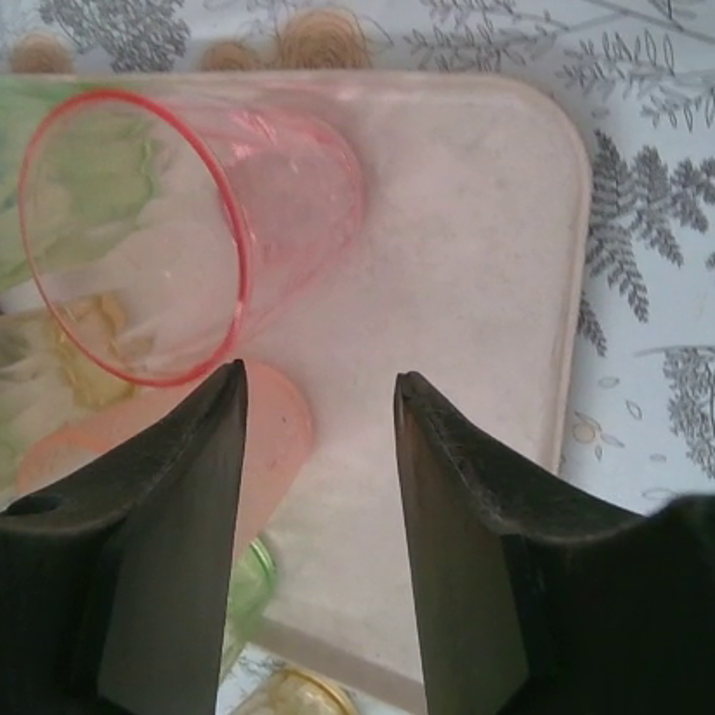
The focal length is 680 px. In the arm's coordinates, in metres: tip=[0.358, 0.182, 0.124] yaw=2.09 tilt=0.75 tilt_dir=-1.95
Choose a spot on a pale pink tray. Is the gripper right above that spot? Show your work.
Pale pink tray: at (457, 285)
Spot straight below the gripper: (476, 274)
Gap right in the picture ≈ -0.007 m
Gap up in the picture ≈ -0.005 m
Picture right, in the arm's axes = (cos(yaw), sin(yaw)) = (cos(2.09), sin(2.09)) = (-0.496, 0.868)
Picture up, in the arm's axes = (-sin(yaw), cos(yaw)) = (-0.868, -0.496)
Move = gap right · picture right + gap up · picture up = -0.007 · (-0.496, 0.868) + (-0.005) · (-0.868, -0.496) = (0.008, -0.004) m
Goal = tip + move = (0.358, 0.182) + (0.008, -0.004) = (0.366, 0.178) m
Length of the move = √(0.008² + (-0.004)²) = 0.009 m
Lined up (within 0.02 m)? 0.009 < 0.02, so yes
